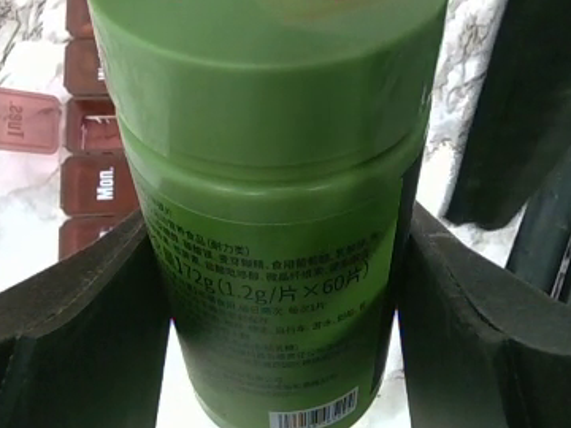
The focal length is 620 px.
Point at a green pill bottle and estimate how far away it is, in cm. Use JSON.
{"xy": [268, 19], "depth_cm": 7.3}
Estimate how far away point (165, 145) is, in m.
0.080
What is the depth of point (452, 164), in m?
0.332
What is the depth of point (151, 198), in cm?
9.2
